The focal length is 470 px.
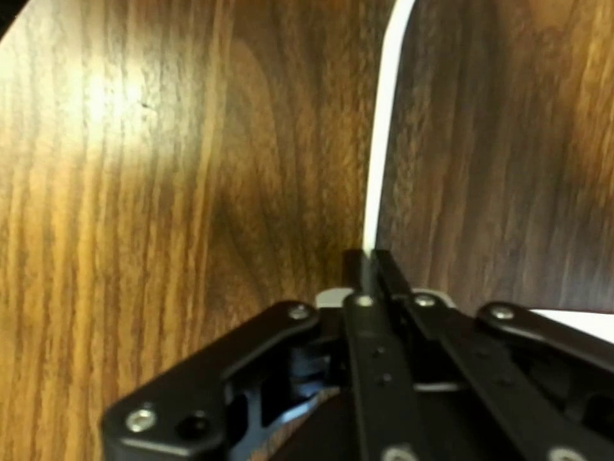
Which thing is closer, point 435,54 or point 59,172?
point 59,172

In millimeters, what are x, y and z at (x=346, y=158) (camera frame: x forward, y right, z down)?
(172, 14, -26)

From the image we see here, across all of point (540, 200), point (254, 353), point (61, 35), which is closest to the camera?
point (254, 353)

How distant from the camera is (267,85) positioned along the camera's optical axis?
16.0 centimetres

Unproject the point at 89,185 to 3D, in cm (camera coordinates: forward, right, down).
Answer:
(14.9, -7.1, -1.5)

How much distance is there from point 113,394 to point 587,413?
0.463 ft

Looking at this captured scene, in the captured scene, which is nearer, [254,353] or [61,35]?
[254,353]

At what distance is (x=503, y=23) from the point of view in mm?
181

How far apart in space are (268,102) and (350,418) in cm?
11.1

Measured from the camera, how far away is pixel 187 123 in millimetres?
154

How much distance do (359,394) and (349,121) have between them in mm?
109

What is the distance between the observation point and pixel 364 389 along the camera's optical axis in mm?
87

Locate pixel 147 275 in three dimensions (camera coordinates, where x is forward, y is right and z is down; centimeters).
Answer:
(15.8, -5.5, 1.5)

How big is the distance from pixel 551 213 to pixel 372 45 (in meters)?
0.102

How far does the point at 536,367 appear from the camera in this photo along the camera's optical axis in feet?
0.378

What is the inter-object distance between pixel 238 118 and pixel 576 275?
0.520ft

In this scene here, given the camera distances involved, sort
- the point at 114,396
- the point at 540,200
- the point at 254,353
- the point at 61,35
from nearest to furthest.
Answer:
the point at 254,353, the point at 61,35, the point at 114,396, the point at 540,200

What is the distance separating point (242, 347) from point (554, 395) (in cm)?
7.5

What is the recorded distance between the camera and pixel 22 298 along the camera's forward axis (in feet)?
0.486

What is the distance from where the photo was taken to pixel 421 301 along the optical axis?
0.130m

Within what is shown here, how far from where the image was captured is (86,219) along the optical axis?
0.492ft

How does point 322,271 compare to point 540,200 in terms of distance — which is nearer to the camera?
point 322,271

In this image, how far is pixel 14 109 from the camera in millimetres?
140
